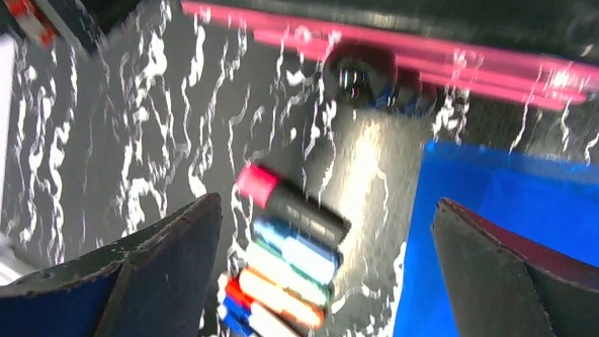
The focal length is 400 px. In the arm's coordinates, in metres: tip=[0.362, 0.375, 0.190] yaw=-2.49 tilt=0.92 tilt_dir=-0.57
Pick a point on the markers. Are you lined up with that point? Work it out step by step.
Markers: pixel (288, 258)
Spot straight below the gripper: (418, 175)
Error right in the image ~ -0.111 m
Error up in the image ~ -0.075 m
Image right, in the arm's axes = (cos(yaw), sin(yaw)) = (cos(-2.49), sin(-2.49)) = (-0.795, -0.606)
Image up, in the arm's axes = (-sin(yaw), cos(yaw)) = (0.606, -0.795)
Move = error right * image right + error up * image up = -0.111 * (-0.795, -0.606) + (-0.075) * (0.606, -0.795) = (0.043, 0.127) m
Target = tip + move = (0.362, 0.375) + (0.043, 0.127) = (0.405, 0.502) m
Distance to move = sqrt(0.043**2 + 0.127**2) = 0.134 m
Lined up (within 0.02 m)? 0.134 >= 0.02, so no
